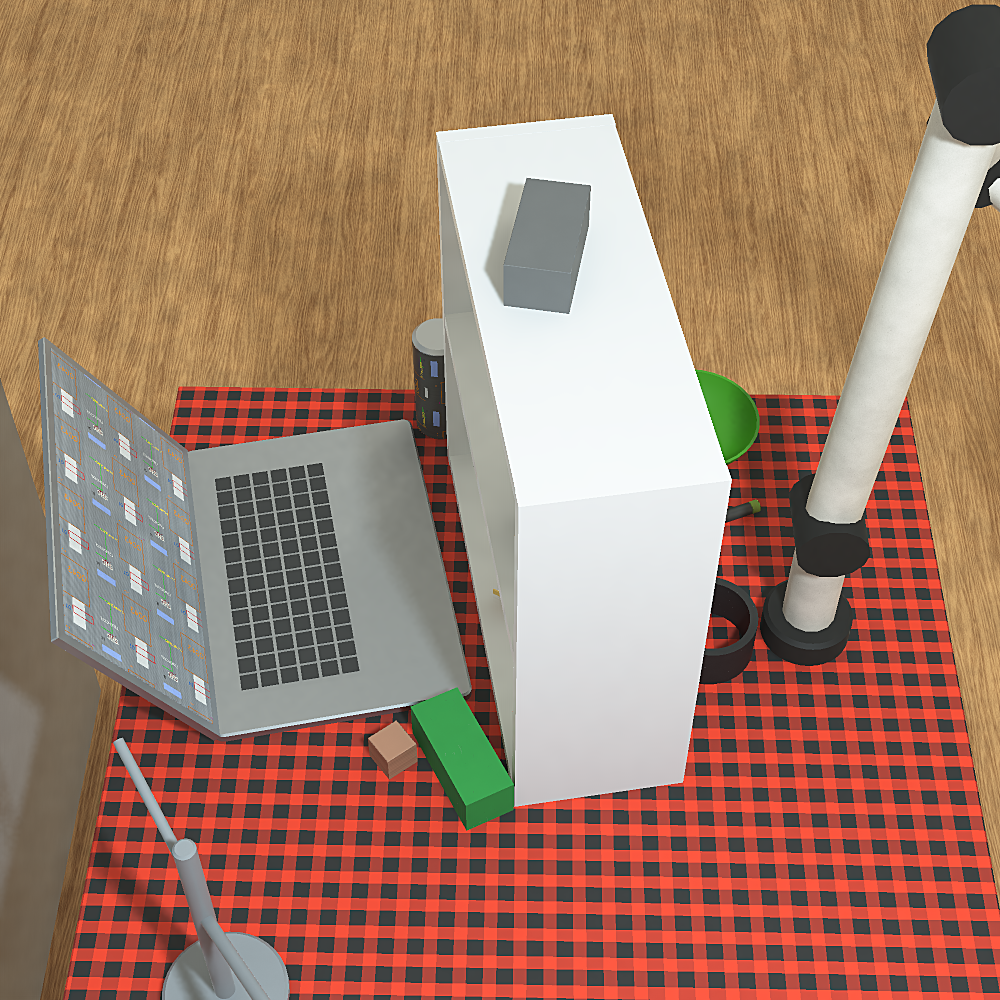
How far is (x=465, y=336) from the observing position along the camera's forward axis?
5.283 ft

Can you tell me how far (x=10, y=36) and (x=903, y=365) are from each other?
8.086 feet

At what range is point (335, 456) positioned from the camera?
5.869ft

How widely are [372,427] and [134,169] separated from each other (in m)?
1.442

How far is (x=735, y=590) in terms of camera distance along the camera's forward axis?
1.634m

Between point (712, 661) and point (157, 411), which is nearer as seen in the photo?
point (712, 661)

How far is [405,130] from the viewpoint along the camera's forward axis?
3131 mm

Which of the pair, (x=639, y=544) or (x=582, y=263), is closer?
(x=639, y=544)

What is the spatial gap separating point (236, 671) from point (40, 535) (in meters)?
0.538

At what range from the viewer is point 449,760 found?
1.519 metres

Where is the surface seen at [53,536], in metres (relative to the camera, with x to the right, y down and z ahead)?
(-0.385, 0.031, 1.482)

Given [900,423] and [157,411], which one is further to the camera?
[157,411]

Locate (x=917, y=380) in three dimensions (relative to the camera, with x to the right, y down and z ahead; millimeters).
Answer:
(663, -190, 2732)

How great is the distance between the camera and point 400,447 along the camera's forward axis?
1797 millimetres

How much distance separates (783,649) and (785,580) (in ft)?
0.324

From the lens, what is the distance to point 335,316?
111.17 inches

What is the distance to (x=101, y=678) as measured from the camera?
2371mm
